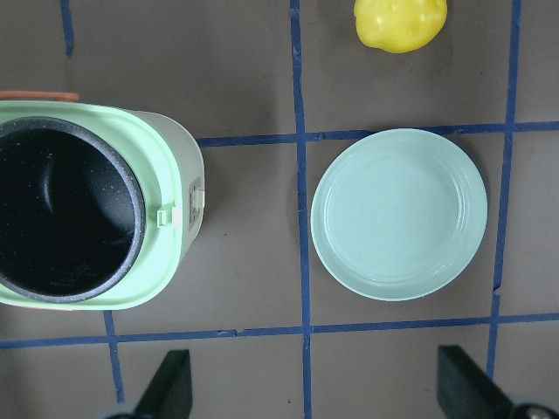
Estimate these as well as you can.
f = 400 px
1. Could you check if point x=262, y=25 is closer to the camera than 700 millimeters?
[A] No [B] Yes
B
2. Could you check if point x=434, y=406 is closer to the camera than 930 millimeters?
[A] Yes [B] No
A
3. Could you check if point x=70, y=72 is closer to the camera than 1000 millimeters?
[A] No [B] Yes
B
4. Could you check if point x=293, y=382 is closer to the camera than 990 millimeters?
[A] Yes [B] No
A
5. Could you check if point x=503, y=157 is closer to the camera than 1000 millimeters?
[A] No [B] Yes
B
